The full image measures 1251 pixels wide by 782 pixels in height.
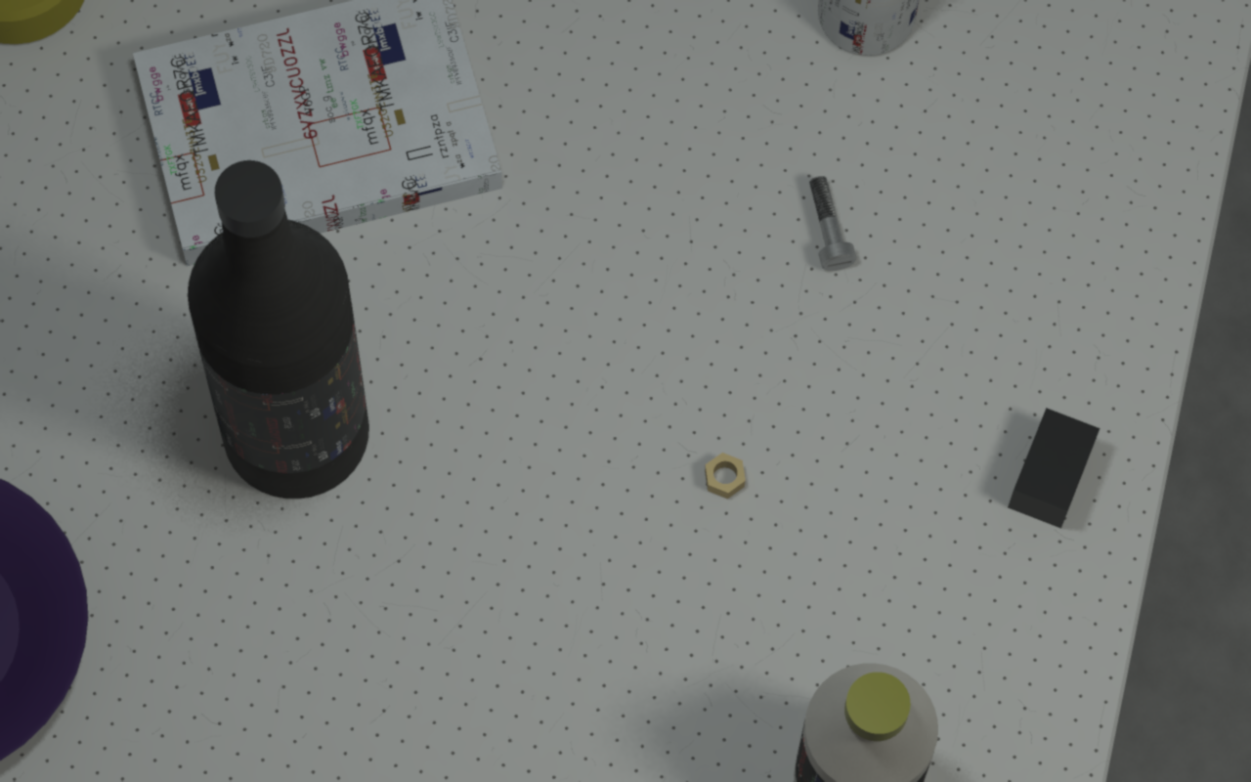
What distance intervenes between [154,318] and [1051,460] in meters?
0.471

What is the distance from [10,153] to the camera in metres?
1.956

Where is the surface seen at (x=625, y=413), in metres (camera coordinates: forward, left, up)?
(1.908, 0.000, -0.012)

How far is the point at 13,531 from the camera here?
1.867m

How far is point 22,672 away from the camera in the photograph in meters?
1.846

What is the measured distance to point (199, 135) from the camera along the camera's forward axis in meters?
1.938

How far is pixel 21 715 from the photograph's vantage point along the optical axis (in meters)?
1.830

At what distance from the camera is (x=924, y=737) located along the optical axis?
1.741 meters

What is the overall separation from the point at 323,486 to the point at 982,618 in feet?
1.123

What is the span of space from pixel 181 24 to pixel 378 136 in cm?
13.5

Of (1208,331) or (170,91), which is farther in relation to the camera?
(1208,331)

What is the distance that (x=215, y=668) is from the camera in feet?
6.090

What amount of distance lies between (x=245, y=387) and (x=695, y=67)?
0.363 m

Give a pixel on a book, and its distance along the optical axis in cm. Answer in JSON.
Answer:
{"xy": [323, 114], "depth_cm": 194.3}

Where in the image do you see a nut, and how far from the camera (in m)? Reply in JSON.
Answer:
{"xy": [724, 463], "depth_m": 1.893}

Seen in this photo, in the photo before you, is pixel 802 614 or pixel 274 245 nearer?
pixel 274 245

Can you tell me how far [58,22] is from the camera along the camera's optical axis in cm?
197.1

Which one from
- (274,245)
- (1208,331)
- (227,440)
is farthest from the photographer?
(1208,331)

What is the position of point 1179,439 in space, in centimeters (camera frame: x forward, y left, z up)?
(279.2, -42.0, -3.7)
